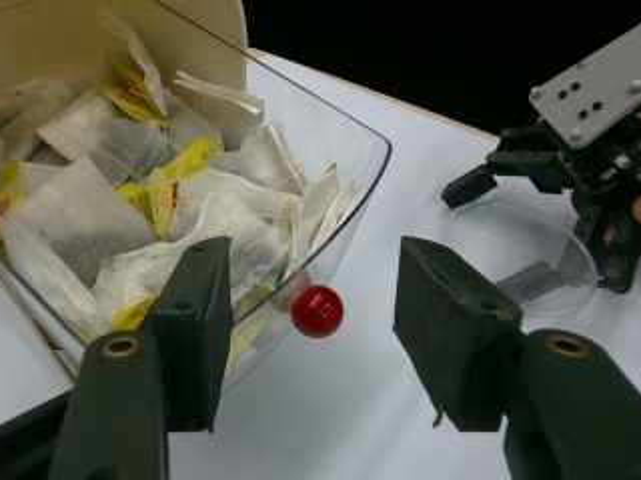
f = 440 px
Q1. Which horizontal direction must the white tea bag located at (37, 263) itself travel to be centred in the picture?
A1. right

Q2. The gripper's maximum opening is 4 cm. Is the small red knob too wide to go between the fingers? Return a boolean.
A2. false

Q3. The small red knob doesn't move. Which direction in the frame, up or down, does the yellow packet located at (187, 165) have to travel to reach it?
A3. down

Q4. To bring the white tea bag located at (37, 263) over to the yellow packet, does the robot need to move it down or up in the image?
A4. up

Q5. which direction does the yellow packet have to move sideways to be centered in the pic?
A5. right

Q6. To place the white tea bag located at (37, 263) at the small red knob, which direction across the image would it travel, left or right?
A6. right

